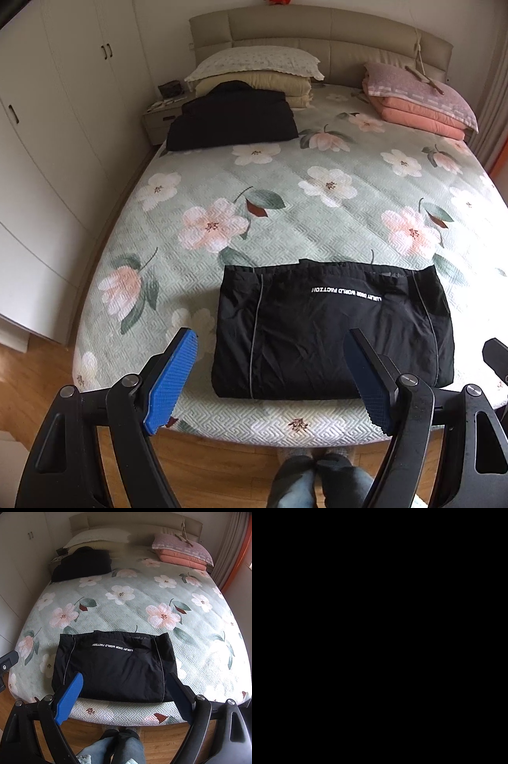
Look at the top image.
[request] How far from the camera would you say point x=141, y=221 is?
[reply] Roughly 0.675 m.
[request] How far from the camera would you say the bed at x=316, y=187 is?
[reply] Roughly 0.697 m.
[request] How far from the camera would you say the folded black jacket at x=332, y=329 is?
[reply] Roughly 0.390 m.
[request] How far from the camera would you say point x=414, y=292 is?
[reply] Roughly 0.436 m.
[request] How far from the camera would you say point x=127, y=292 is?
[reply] Roughly 0.540 m.
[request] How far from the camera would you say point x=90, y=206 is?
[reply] Roughly 1.179 m.
